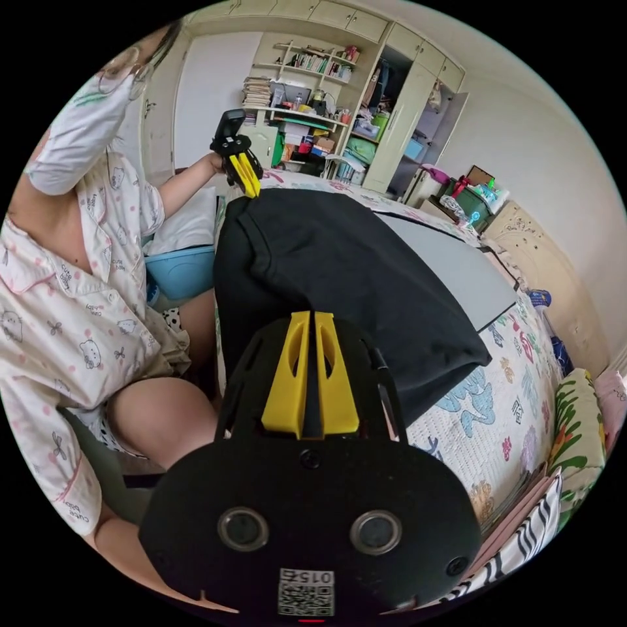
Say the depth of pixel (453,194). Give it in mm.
~1907 millimeters
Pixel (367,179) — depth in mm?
~2888 millimeters
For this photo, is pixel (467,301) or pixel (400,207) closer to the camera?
pixel (467,301)
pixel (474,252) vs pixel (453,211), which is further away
pixel (453,211)
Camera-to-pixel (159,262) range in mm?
~739 millimeters
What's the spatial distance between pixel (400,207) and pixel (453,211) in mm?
~1700 millimeters
